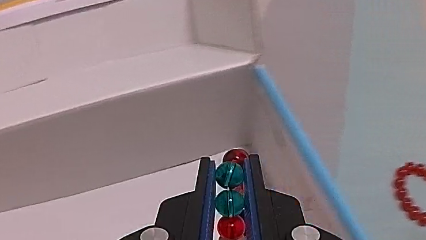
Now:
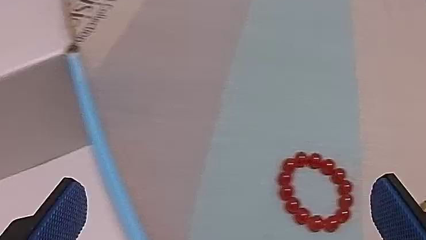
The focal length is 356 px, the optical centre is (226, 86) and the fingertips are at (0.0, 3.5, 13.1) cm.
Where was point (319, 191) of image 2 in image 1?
[424, 194]
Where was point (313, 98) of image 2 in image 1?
[414, 119]
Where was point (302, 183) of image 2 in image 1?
[412, 187]
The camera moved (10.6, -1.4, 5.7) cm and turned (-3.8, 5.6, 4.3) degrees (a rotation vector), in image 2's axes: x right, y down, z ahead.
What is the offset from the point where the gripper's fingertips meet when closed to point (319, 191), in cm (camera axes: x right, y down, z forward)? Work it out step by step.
In image 1: (424, 194)
Lens distortion: too large to triangulate
Depth ≈ 30.0 cm
Right of the camera ≈ 8.3 cm
Down from the camera ≈ 9.3 cm
Offset = (right, down, depth) - fingertips = (8.3, 9.3, 30.0) - (0.0, 3.5, 13.1) = (8.3, 5.8, 16.9) cm
Between the fingers? no
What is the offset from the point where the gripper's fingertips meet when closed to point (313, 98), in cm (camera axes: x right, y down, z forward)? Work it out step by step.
In image 1: (414, 119)
Lens distortion: too large to triangulate
Depth ≈ 37.4 cm
Right of the camera ≈ 9.4 cm
Down from the camera ≈ 1.3 cm
Offset = (right, down, depth) - fingertips = (9.4, 1.3, 37.4) - (0.0, 3.5, 13.1) = (9.4, -2.2, 24.3) cm
Between the fingers? no
